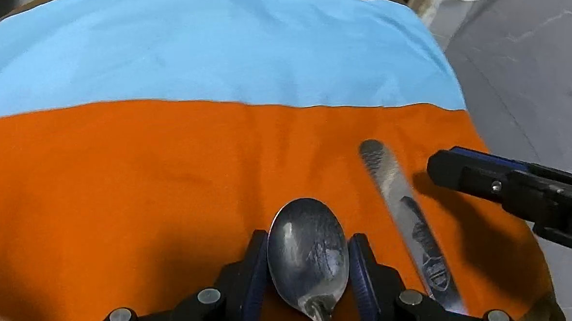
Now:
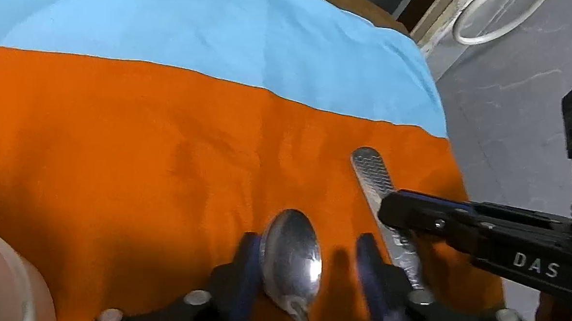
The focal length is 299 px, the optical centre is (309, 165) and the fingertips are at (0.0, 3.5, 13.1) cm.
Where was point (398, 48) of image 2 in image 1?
[392, 18]
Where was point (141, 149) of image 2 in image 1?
[107, 197]
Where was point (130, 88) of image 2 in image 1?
[89, 134]
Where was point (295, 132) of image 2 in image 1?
[277, 142]
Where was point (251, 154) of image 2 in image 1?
[227, 180]
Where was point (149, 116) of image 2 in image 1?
[112, 158]
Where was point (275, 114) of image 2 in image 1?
[250, 126]
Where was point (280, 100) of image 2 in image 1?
[254, 109]
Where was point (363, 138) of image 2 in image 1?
[362, 131]
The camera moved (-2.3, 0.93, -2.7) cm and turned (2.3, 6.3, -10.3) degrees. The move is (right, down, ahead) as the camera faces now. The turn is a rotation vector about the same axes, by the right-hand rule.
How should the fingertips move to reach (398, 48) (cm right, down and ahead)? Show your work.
Match in image 1: (392, 18)
Lens distortion: too large to triangulate
Depth ≈ 29.0 cm
Right of the camera ≈ 9.5 cm
Down from the camera ≈ -12.4 cm
From the fingertips = (right, down, depth) - fingertips = (9.5, -12.4, 29.0) - (0.0, 3.5, 13.1) = (9.5, -15.9, 15.9) cm
Between the fingers? no
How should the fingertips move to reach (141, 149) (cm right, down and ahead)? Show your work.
Match in image 1: (107, 197)
Lens distortion: too large to triangulate
Depth ≈ 12.1 cm
Right of the camera ≈ -7.7 cm
Down from the camera ≈ -0.7 cm
From the fingertips = (right, down, depth) - fingertips = (-7.7, -0.7, 12.1) - (0.0, 3.5, 13.1) = (-7.7, -4.2, -1.0) cm
Between the fingers? no
